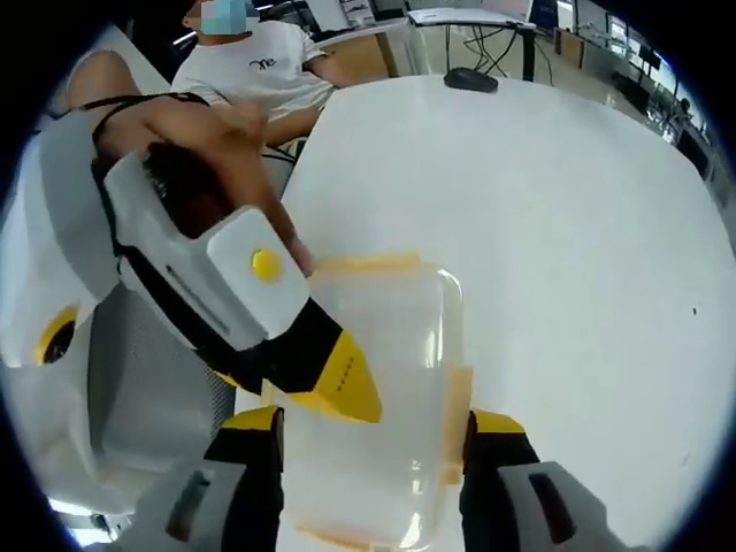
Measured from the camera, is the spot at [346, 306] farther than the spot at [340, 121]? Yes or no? no
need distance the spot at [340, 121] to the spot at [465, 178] 247 mm
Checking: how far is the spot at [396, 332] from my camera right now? 197 mm
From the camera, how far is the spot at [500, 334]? 172 mm
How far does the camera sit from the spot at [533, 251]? 184 mm
